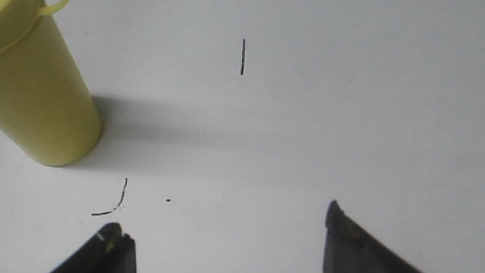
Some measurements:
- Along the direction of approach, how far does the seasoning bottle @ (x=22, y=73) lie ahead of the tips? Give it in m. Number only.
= 0.109
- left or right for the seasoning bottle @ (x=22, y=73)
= left
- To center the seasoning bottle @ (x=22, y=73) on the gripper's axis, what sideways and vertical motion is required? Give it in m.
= 0.103 left, then 0.028 up
